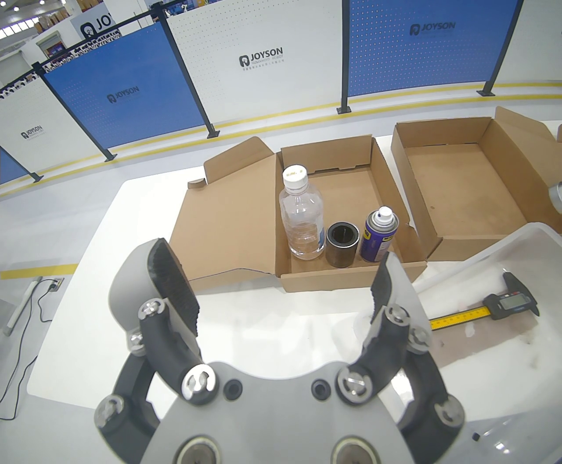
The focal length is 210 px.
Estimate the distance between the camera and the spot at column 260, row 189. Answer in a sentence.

I'd estimate 0.44 m.

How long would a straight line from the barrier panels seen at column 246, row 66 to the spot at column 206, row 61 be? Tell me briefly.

roughly 0.37 m

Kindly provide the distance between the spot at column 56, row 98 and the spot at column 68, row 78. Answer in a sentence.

I'd say 0.33 m.

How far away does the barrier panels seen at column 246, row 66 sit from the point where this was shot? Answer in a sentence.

The camera is 1.91 m from the barrier panels seen at column 246, row 66.

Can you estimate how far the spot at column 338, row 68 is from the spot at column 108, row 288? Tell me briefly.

Approximately 2.46 m.

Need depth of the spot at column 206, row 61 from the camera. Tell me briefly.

1.87 m or so.

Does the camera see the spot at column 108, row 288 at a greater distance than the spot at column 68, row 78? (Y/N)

N

